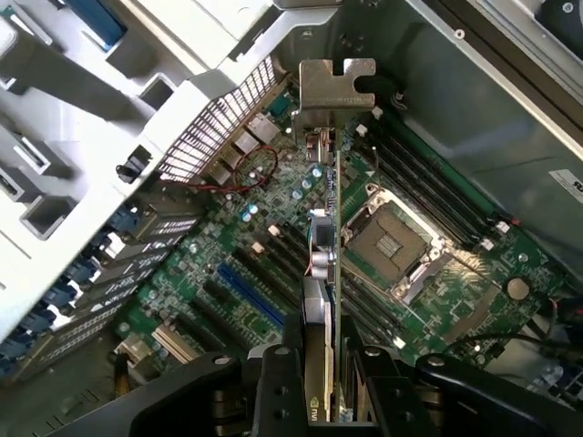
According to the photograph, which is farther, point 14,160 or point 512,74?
point 14,160

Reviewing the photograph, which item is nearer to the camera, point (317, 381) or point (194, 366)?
point (194, 366)

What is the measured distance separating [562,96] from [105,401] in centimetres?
35.4

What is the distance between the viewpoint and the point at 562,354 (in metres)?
0.310

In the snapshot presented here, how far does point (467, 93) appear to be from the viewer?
0.212m

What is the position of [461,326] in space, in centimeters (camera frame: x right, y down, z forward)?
(15.3, 9.3, 32.0)

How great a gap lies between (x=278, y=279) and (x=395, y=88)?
0.619ft

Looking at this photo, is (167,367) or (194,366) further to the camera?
(167,367)

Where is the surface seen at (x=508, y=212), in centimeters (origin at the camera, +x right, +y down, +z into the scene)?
(18.8, -0.9, 30.7)

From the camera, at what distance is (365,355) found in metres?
0.110

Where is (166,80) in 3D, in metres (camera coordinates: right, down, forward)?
(-0.106, -0.121, 0.304)

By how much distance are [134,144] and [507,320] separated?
0.332 m

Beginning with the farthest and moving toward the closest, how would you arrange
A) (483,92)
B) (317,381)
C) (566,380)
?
(566,380), (483,92), (317,381)

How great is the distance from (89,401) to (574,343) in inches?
15.44

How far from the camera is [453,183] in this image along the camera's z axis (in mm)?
316

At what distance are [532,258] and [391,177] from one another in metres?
0.146

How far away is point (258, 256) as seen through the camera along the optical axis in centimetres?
32.5

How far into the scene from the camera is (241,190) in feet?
1.021

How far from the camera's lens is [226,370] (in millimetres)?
99

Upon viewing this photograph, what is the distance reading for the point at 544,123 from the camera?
0.561 feet

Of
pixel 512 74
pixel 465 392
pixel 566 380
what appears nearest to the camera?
pixel 465 392

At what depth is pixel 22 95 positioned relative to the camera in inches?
13.52
